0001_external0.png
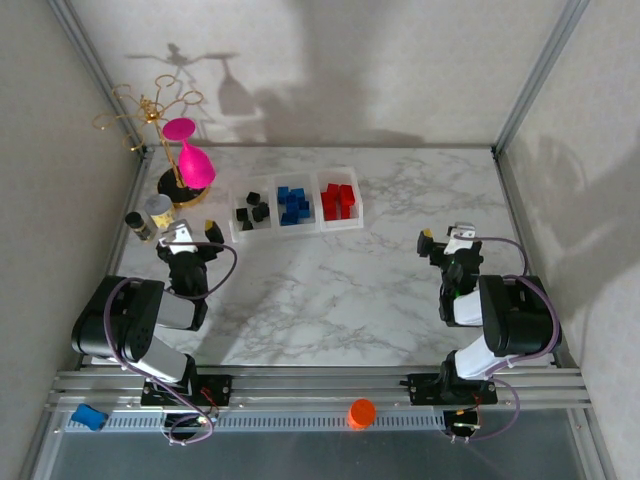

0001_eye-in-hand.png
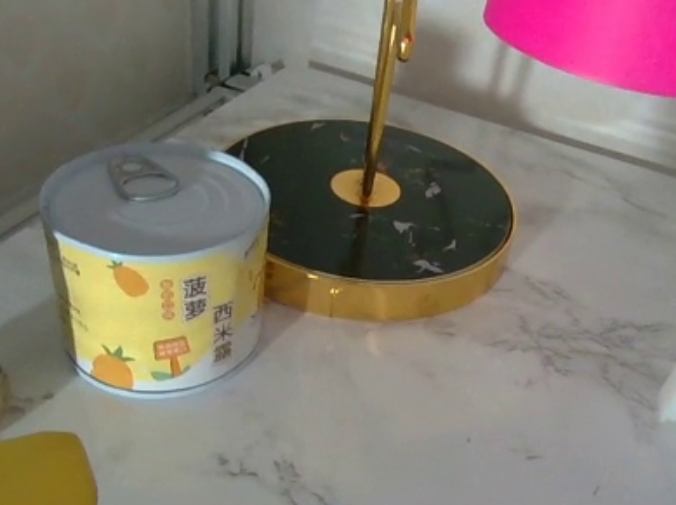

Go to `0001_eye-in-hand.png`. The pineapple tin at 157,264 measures 6.9 cm across.
